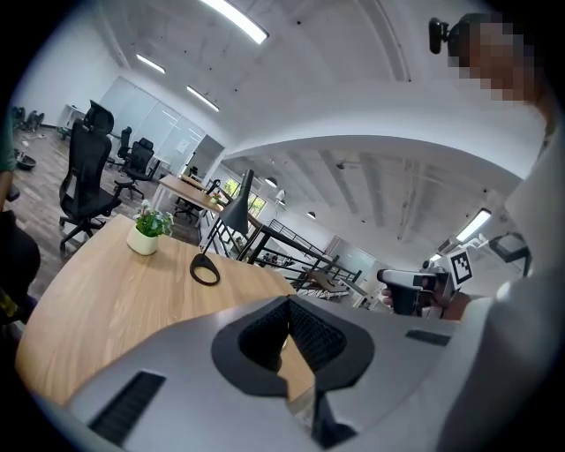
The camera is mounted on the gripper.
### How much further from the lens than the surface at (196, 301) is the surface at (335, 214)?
Approx. 5.76 meters

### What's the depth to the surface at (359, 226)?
Approx. 5.54 meters

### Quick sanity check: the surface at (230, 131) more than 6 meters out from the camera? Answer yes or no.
No

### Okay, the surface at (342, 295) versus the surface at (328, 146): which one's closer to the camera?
The surface at (328, 146)

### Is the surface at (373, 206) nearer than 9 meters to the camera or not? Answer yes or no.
Yes

